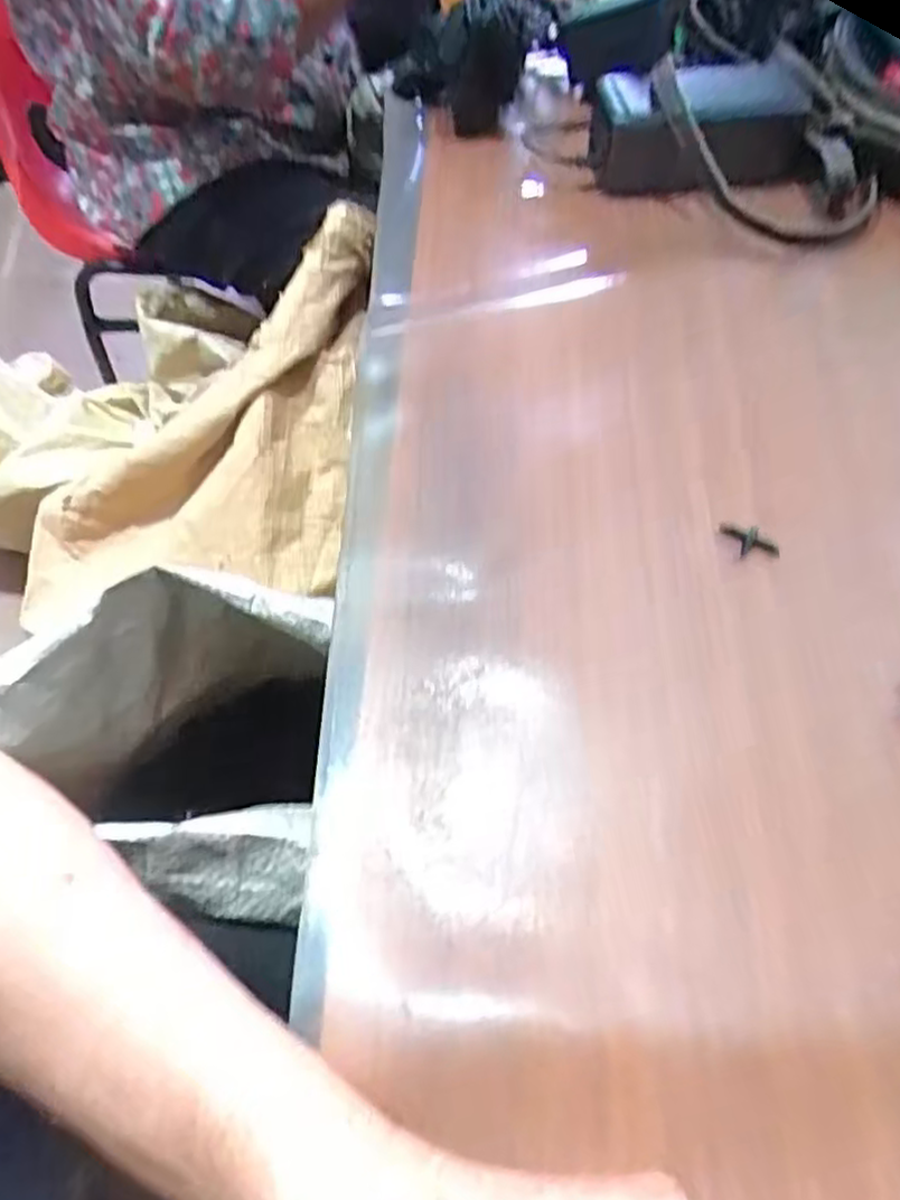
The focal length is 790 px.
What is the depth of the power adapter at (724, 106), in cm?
52.0
